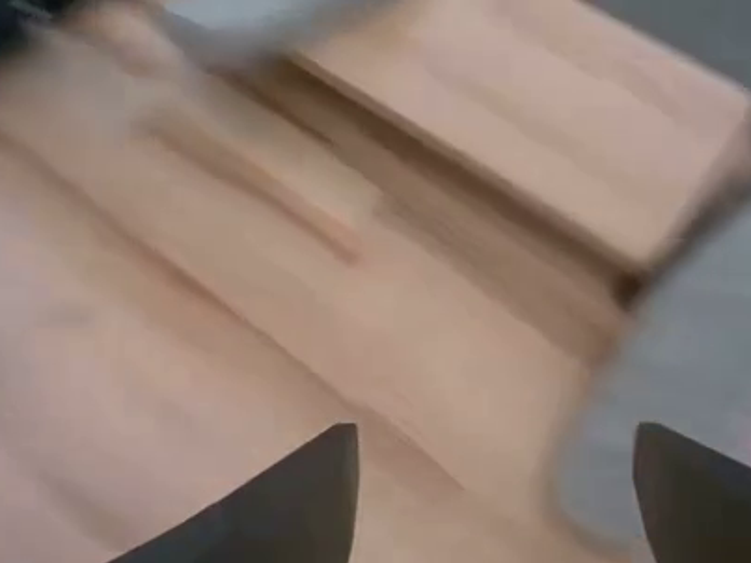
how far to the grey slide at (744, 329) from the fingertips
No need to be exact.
about 26 cm

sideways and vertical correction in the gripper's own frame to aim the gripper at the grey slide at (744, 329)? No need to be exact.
right: 15 cm / down: 5 cm

